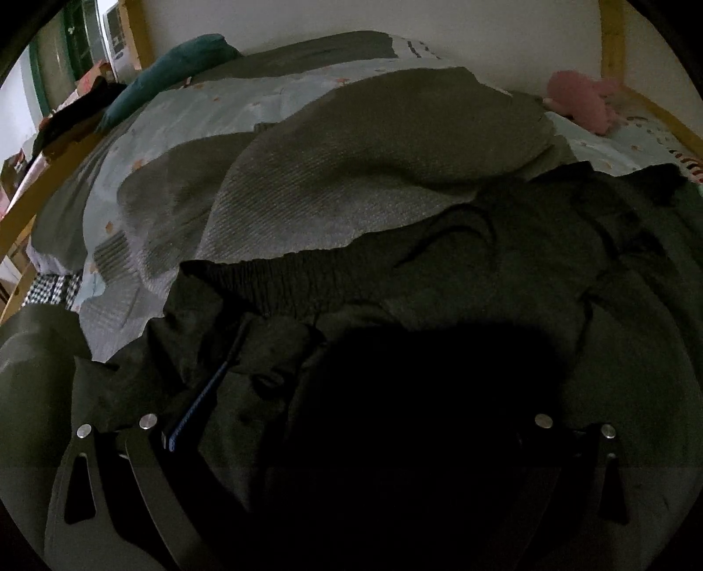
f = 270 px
Q1. Point to a pale blue patterned sheet. Answer "null" if you can't see it.
A1. 211,105

